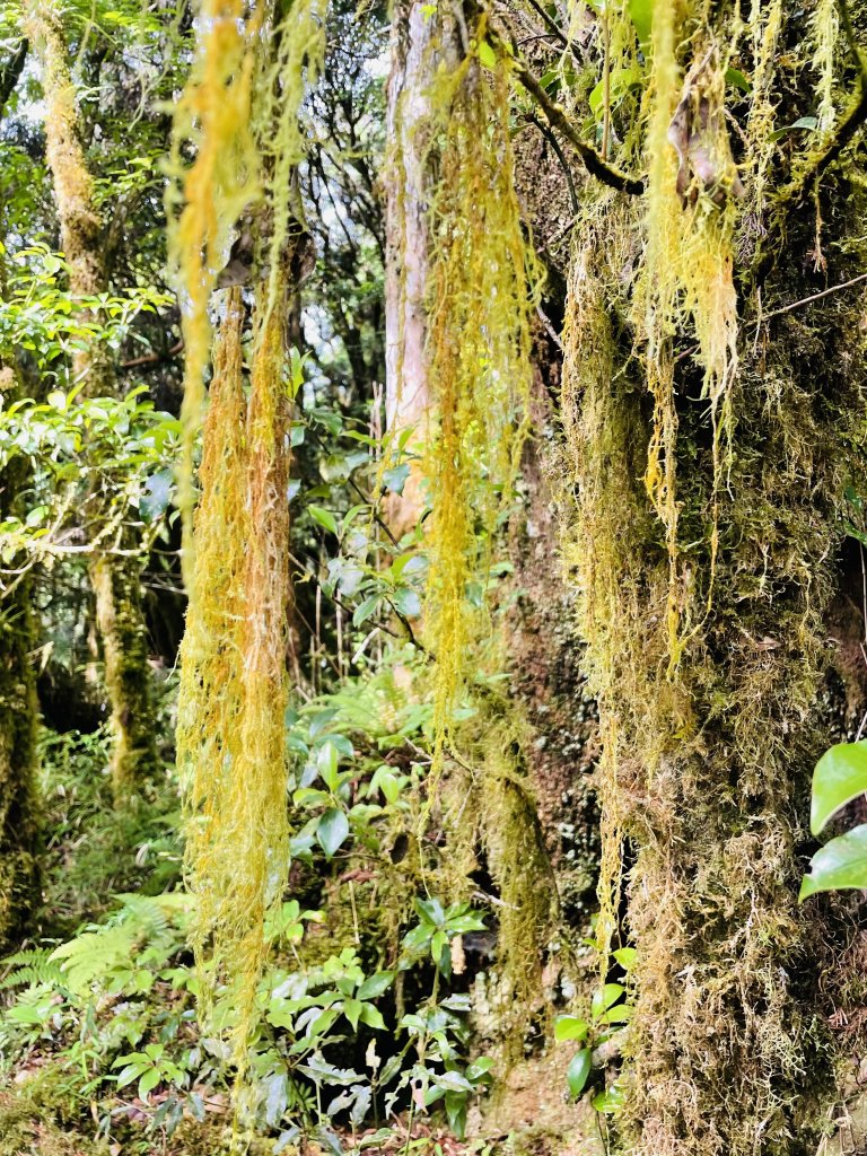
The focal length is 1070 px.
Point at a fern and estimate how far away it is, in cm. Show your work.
Pixel: (94, 955)
Edge pixels: (62, 973), (134, 933)
Size in pixels = √((134 - 62)² + (973 - 933)²) = 82 px
Real size ≈ 17.2 cm
Distance = focal length · real size / size in pixels = 1070 · 17.2 / 82 = 224.4 cm
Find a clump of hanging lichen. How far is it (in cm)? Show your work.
Pixel: (470, 357)
Edge pixels: (435, 773), (481, 22)
Size in pixels = √((481 - 435)² + (773 - 22)²) = 752 px
Real size ≈ 80.9 cm
Distance = focal length · real size / size in pixels = 1070 · 80.9 / 752 = 115.1 cm
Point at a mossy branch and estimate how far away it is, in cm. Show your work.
Pixel: (566, 124)
Edge pixels: (487, 34), (632, 195)
Size in pixels = √((632 - 487)² + (195 - 34)²) = 217 px
Real size ≈ 23.4 cm
Distance = focal length · real size / size in pixels = 1070 · 23.4 / 217 = 115.4 cm
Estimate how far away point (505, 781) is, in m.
2.05
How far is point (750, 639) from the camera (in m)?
1.38
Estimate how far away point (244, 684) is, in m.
1.23
